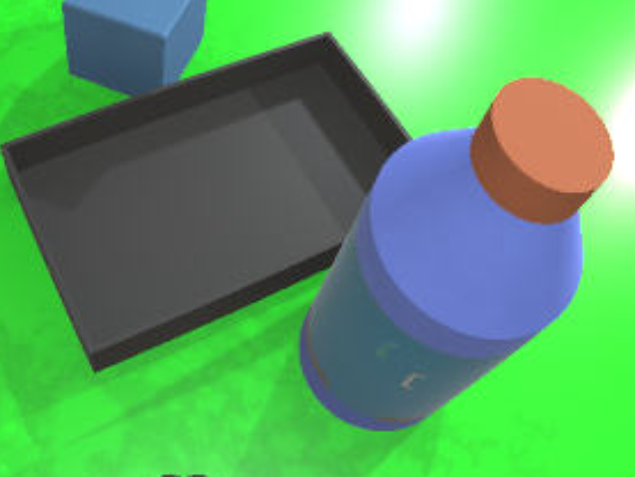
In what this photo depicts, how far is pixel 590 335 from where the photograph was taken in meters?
0.292

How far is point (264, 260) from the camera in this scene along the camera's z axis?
10.78 inches

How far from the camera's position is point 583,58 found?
371 mm

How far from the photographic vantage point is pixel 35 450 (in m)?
0.226

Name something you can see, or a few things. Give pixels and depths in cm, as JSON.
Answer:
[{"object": "bottle", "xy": [457, 257], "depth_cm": 16.5}, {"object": "cube", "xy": [136, 19], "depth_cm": 26.3}, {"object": "tray", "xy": [202, 193], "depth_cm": 28.2}]

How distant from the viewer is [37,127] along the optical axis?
0.284m
